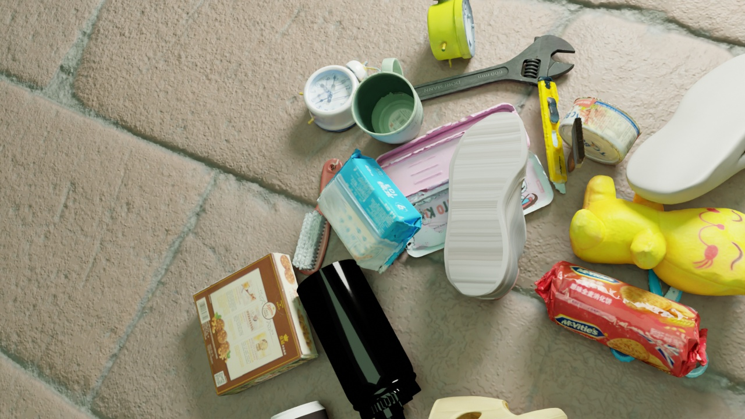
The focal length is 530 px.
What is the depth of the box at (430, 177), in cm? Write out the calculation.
Opposite edges: (407, 249), (553, 189)
Physical size parallel to the image plane ≈ 20.8 cm
Size in the image = sqrt((553 - 407)^2 + (249 - 189)^2) = 158 px
Depth = focal length * physical size / size in the image = 530 * 20.8 / 158 = 69.8 cm
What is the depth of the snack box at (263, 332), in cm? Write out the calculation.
Opposite edges: (237, 270), (268, 379)
Physical size parallel to the image plane ≈ 14.9 cm
Size in the image = sqrt((268 - 237)^2 + (379 - 270)^2) = 113 px
Depth = focal length * physical size / size in the image = 530 * 14.9 / 113 = 69.9 cm
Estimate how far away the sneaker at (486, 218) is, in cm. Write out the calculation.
Opposite edges: (498, 112), (483, 300)
Physical size parallel to the image plane ≈ 22.7 cm
Size in the image = sqrt((498 - 483)^2 + (300 - 112)^2) = 189 px
Depth = focal length * physical size / size in the image = 530 * 22.7 / 189 = 63.7 cm
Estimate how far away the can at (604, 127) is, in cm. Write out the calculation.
Opposite edges: (569, 111), (629, 151)
Physical size parallel to the image plane ≈ 8.7 cm
Size in the image = sqrt((629 - 569)^2 + (151 - 111)^2) = 72 px
Depth = focal length * physical size / size in the image = 530 * 8.7 / 72 = 64.0 cm
